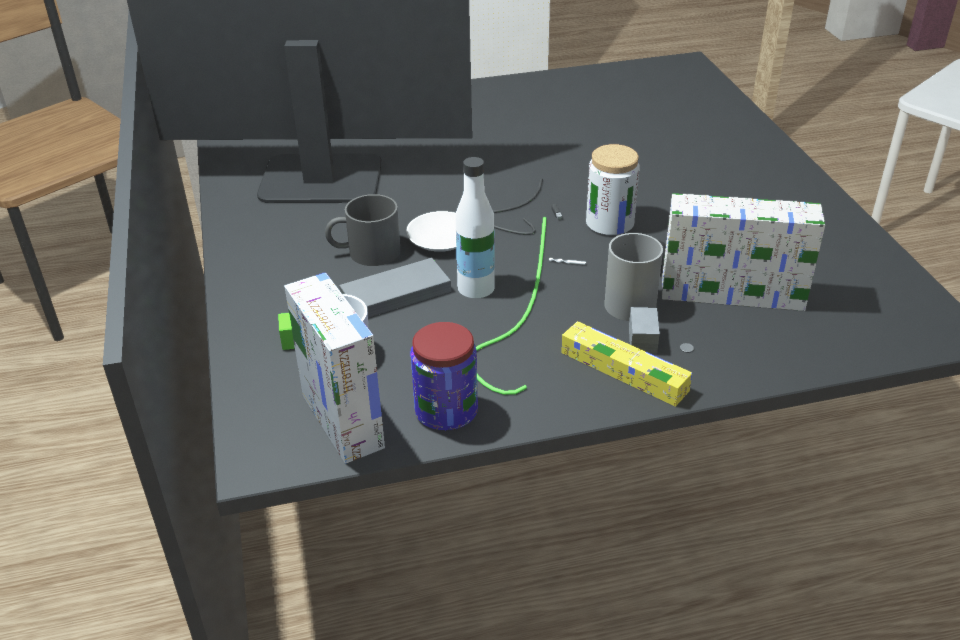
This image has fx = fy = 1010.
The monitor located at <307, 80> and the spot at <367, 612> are 1.1 m apart.
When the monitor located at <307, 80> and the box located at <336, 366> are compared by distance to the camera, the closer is the box.
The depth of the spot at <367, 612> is 2.1 m.
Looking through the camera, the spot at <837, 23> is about 4.3 m away.
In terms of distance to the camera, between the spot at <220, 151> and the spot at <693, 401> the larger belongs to the spot at <220, 151>.
